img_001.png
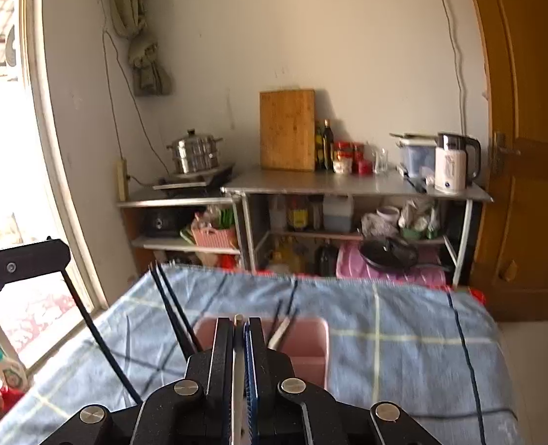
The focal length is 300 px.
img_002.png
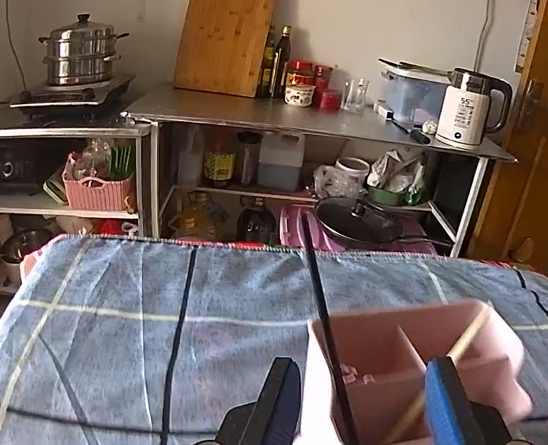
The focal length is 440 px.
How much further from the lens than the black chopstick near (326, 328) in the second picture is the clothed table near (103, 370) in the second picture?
0.11 metres
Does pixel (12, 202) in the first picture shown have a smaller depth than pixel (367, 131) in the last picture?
No
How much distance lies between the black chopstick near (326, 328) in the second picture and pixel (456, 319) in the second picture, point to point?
0.11 metres
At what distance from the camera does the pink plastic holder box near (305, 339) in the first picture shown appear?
0.33 metres
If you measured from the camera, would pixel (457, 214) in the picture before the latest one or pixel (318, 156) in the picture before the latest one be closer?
Pixel (457, 214) in the picture before the latest one
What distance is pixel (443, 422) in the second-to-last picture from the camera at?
0.28 metres
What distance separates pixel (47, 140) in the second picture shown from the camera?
1.30 metres
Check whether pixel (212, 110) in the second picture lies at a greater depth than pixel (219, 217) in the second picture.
No
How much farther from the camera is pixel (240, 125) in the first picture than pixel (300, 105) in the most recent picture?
0.23 metres
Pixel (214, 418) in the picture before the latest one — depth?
0.06 metres
